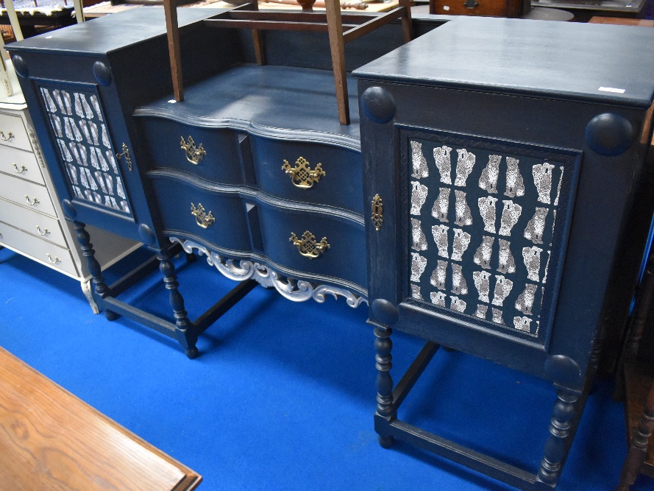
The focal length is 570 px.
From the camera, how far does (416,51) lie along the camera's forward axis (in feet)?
4.09

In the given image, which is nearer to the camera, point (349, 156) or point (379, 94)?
point (379, 94)

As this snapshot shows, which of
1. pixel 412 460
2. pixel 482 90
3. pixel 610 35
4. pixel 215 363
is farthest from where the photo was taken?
pixel 215 363

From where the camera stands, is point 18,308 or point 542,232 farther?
point 18,308

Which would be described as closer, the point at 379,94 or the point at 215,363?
the point at 379,94

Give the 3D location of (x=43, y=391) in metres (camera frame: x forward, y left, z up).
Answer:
(1.11, 0.55, -0.28)

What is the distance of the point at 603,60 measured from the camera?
1100 millimetres

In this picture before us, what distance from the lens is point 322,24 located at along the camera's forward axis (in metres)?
1.48

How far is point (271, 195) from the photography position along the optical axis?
157 cm

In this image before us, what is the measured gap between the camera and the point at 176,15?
167cm

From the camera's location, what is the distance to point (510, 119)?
1.05 metres

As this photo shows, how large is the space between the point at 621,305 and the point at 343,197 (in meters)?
1.00

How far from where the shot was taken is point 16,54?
183 cm

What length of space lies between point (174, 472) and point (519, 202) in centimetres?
81

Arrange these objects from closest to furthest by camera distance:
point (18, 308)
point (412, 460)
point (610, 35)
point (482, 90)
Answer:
point (482, 90), point (610, 35), point (412, 460), point (18, 308)

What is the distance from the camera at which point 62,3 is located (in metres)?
4.16

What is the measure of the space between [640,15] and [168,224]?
3.15 metres

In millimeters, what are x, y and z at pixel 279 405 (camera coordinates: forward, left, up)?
(1952, 161, -547)

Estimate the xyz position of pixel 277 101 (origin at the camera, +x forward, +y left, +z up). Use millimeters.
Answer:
(1621, 140, 410)

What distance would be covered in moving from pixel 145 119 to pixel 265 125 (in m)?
0.48

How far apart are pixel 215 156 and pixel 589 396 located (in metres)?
1.41

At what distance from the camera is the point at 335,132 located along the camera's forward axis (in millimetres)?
1384

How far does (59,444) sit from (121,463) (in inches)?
5.3
